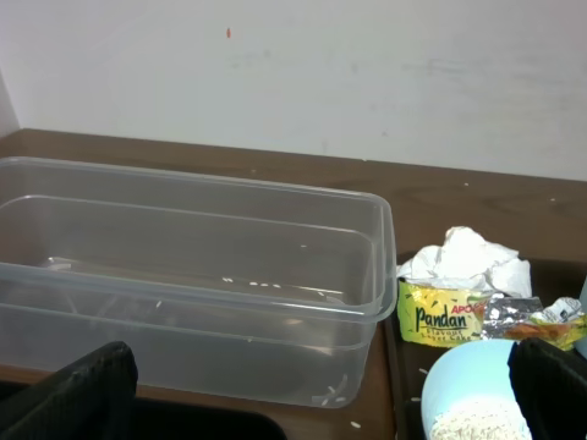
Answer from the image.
camera proximity the spot at pixel 521,158 vs the spot at pixel 294,322: The spot at pixel 294,322
camera proximity the spot at pixel 173,110 vs the spot at pixel 138,340: The spot at pixel 138,340
camera proximity the spot at pixel 373,37 vs the spot at pixel 448,374: The spot at pixel 448,374
the spot at pixel 464,306 camera depth: 315 mm
